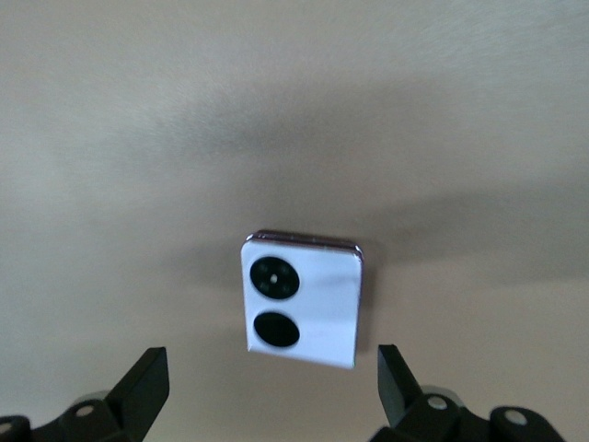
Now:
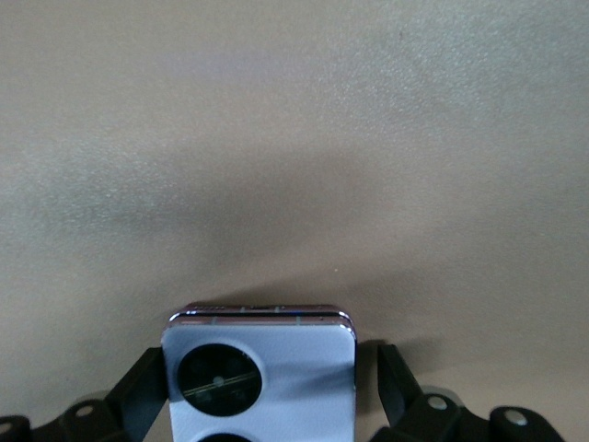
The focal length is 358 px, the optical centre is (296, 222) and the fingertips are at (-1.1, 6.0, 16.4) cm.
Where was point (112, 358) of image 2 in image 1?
[211, 258]
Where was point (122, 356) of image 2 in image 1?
[217, 258]
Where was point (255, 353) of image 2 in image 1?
[296, 265]
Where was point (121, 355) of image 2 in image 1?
[216, 257]
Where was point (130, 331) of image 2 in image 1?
[222, 243]
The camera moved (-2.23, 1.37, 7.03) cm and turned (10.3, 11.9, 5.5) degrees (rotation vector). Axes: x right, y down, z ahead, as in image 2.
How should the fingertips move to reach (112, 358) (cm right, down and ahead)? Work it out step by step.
Same point in image 1: (211, 258)
Lens distortion: small, but the parallax is too slight for a reliable depth
Depth by eye: about 15.1 cm
Right of the camera: about -7.9 cm
Down from the camera: about 5.8 cm
Offset = (right, down, depth) - fingertips = (-7.9, 5.8, 15.1) - (-1.1, 6.0, 16.4) = (-6.8, -0.2, -1.3) cm
If I closed now, would that point be between the fingertips? no
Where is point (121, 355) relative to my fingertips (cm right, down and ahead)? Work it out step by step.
Same point in image 1: (216, 257)
Lens distortion: small, but the parallax is too slight for a reliable depth
Depth by eye: about 15.1 cm
Right of the camera = (x - centre x) * depth / focal length = (121 - 296) * 15.1 / 358 = -7.4 cm
Down from the camera = (y - centre y) * depth / focal length = (355 - 222) * 15.1 / 358 = 5.6 cm
Offset = (right, down, depth) - fingertips = (-7.4, 5.6, 15.1) - (-1.1, 6.0, 16.4) = (-6.3, -0.4, -1.3) cm
If I closed now, would that point be between the fingertips? no
